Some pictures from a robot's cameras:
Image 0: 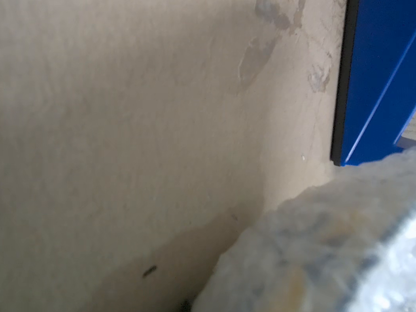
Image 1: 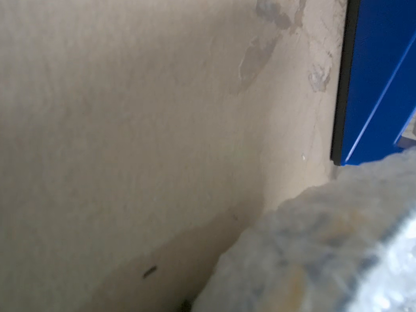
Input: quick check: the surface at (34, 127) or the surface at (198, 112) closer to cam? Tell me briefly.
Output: the surface at (34, 127)
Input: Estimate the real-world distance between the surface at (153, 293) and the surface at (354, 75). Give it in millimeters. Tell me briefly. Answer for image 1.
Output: Looks like 196 mm.
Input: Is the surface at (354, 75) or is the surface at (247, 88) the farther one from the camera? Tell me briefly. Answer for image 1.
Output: The surface at (354, 75) is further away.
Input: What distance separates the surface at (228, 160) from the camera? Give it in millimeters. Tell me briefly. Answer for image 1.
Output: Roughly 93 mm.
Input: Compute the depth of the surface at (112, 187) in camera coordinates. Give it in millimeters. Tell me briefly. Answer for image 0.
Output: 62 mm or so.
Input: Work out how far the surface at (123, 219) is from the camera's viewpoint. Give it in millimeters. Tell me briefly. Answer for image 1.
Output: It's roughly 66 mm from the lens.
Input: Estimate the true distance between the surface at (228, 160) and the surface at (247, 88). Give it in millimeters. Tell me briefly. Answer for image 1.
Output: About 25 mm apart.
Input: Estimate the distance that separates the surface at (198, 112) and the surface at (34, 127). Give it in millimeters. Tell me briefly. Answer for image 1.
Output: approx 41 mm
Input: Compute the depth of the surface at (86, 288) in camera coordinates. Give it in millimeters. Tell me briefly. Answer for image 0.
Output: 63 mm, roughly.
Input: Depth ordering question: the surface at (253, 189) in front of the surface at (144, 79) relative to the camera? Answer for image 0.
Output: no
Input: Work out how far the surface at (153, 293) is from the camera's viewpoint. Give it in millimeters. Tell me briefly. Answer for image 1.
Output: Maybe 78 mm.
